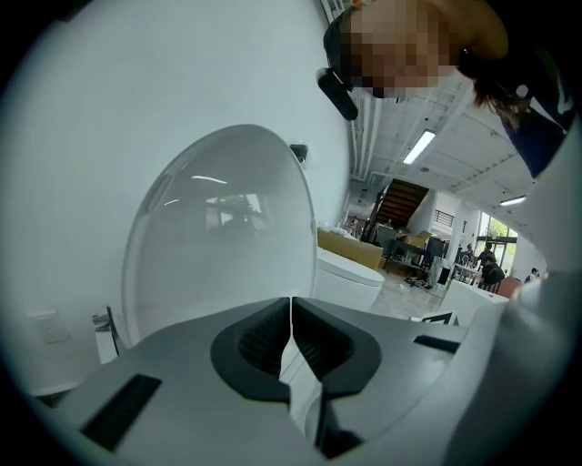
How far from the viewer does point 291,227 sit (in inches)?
10.70

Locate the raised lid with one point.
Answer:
(217,236)

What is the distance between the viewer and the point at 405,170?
3.123 m

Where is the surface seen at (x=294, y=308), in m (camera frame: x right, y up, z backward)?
(0.002, -0.059, -0.097)

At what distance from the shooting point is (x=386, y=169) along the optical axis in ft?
11.576

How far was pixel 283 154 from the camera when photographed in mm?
209

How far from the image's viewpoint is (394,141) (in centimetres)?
237.1

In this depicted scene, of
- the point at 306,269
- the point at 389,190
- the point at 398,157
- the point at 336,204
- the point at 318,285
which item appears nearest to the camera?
the point at 306,269

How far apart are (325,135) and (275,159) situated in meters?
1.212

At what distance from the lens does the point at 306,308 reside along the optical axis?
84 mm

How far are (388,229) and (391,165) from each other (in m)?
1.885

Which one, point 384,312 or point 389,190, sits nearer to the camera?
point 384,312

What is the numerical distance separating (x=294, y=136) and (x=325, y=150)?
56.8cm

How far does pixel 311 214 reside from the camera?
1.046ft

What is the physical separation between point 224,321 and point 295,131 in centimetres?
92.0

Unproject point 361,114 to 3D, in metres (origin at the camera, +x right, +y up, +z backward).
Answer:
(1.219, 2.019, -1.797)

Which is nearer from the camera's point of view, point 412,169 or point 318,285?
point 318,285

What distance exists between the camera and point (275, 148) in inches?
7.47
